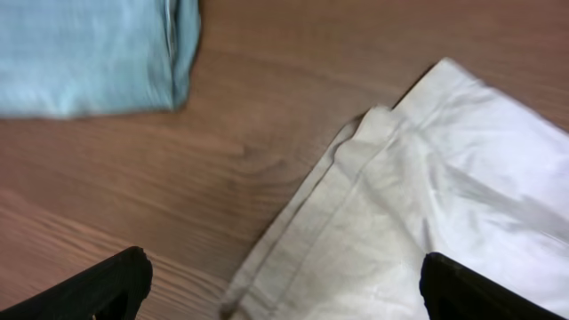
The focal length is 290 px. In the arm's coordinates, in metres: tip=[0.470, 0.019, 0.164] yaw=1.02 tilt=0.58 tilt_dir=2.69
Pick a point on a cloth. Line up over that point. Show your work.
Cloth: at (441, 181)
Spot straight below the gripper: (296, 220)
Gap right in the image: about 0.130 m
Gap up in the image: about 0.037 m
Image right, in the arm's axes = (cos(yaw), sin(yaw)) = (cos(1.02), sin(1.02)) = (0.523, 0.852)
Image up, in the arm's axes = (-sin(yaw), cos(yaw)) = (-0.852, 0.523)
Move = gap right * image right + gap up * image up = 0.130 * (0.523, 0.852) + 0.037 * (-0.852, 0.523) = (0.036, 0.130) m
Goal = tip + move = (0.470, 0.019) + (0.036, 0.130) = (0.506, 0.149) m
Distance to move = sqrt(0.036^2 + 0.130^2) = 0.135 m
Already lined up (within 0.02 m)? 0.135 >= 0.02, so no
